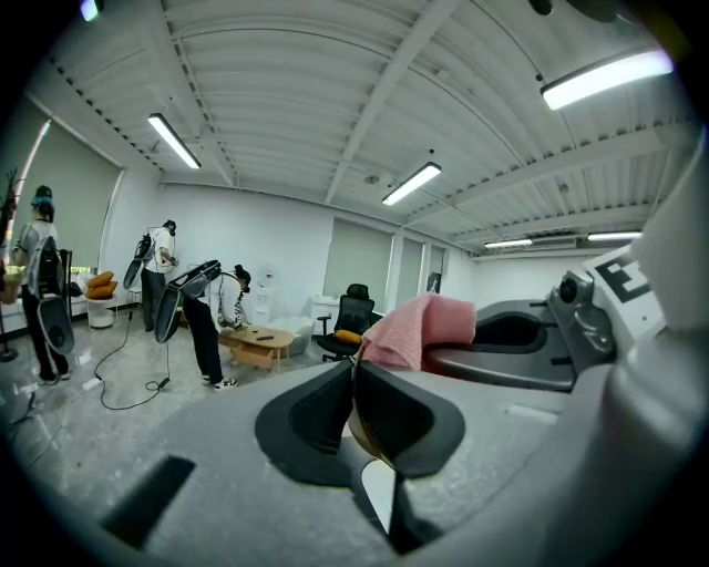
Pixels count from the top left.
The estimated depth of point 472,214 from the camera is 2.80 m.
The straight-line distance between point 454,265 and point 456,274 is 0.28 m.
The Euclidean distance from point 207,215 to point 314,155 measures 2.35 m.
Point 314,155 lies at roughly 1.99 m from the camera.
